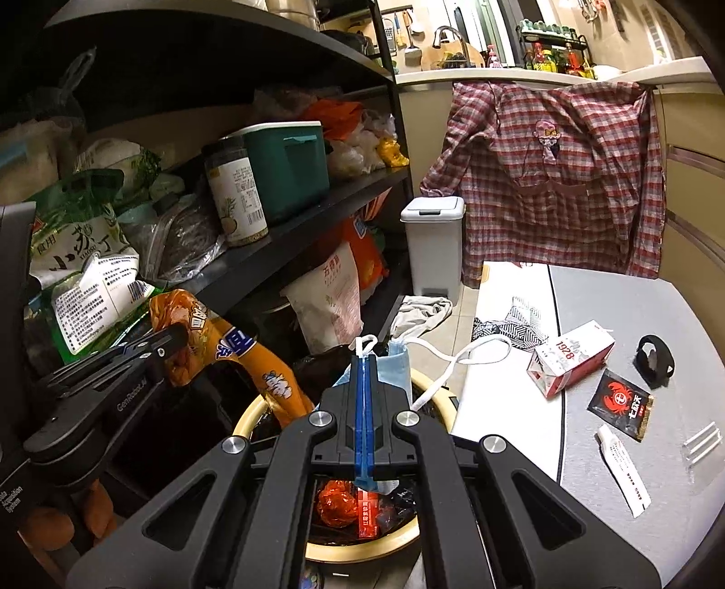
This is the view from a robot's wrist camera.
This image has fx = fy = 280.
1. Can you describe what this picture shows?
A gripper holds a blue face mask over a round trash bin in a kitchen, between cluttered black shelves and a table with a few small items on it.
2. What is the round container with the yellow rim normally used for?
Holding trash
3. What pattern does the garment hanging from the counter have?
Red and white checks
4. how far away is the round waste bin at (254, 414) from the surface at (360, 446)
31.8 centimetres
